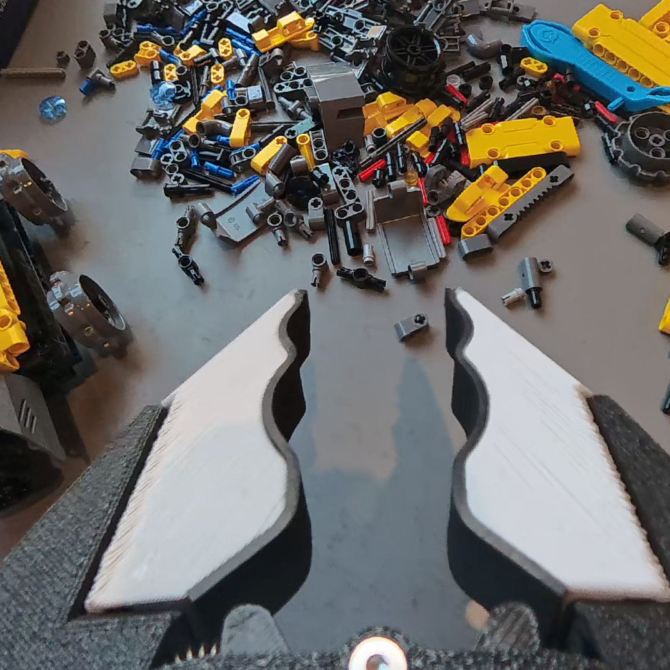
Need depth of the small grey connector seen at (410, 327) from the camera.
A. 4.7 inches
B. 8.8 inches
B
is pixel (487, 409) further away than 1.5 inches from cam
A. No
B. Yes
B
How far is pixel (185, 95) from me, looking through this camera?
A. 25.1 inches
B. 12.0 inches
B
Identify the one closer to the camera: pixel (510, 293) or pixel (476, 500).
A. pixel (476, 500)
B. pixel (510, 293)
A
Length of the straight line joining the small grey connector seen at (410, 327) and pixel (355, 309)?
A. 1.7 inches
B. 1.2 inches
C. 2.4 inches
B
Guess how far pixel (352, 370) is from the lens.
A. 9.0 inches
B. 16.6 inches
A
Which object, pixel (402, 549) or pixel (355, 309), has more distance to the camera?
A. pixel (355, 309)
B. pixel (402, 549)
A
